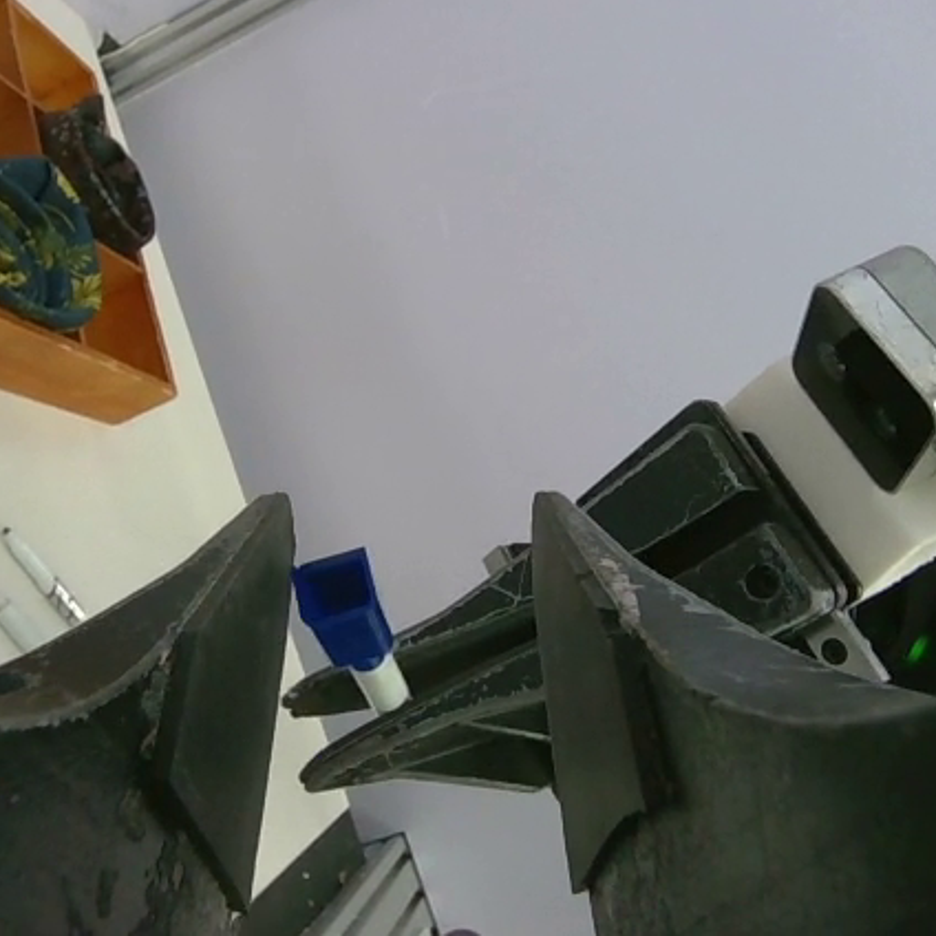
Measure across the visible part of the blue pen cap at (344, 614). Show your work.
Real span ≈ 1.2 cm
Edge pixels: (308, 626), (378, 604)
Span in pixels = √((378 - 308)² + (626 - 604)²) = 73 px
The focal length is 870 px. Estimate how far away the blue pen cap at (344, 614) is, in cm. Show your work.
Depth = focal length × real span / span in pixels = 870 × 1.2 / 73 = 14.3 cm
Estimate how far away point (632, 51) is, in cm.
71.1
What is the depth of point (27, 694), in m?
0.07
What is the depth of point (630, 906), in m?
0.08
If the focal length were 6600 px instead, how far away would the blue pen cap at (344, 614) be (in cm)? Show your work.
Depth = focal length × real span / span in pixels = 6600 × 1.2 / 73 = 108.5 cm
